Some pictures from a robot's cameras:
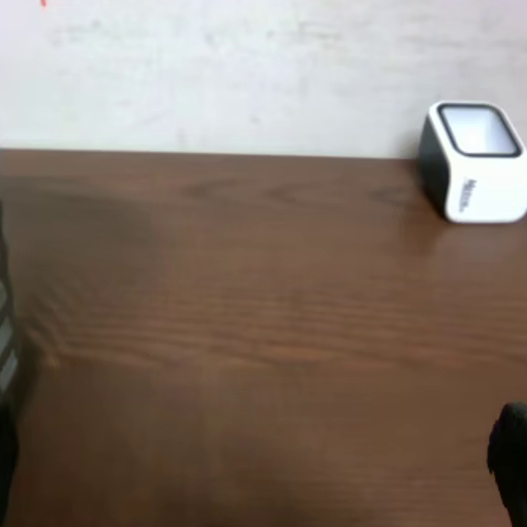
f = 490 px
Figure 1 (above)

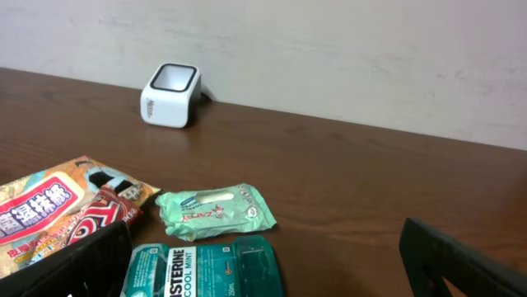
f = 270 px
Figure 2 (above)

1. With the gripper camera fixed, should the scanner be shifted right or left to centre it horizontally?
right
